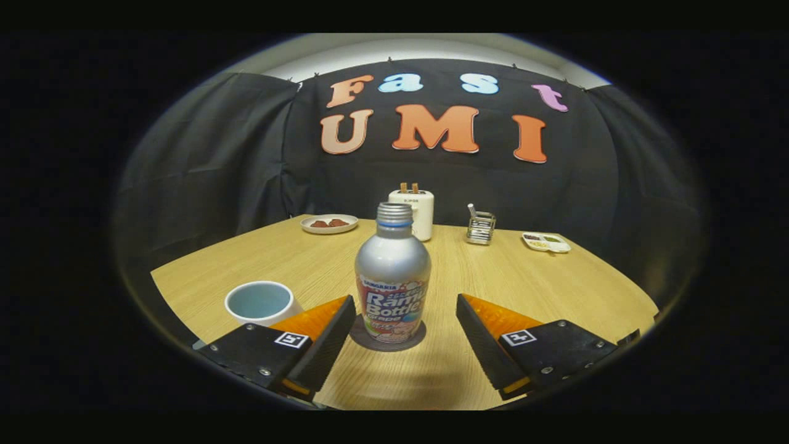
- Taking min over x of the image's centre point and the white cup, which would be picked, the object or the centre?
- the object
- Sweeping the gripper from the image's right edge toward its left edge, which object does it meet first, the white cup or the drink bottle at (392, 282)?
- the drink bottle
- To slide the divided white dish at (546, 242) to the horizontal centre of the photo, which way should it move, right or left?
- left
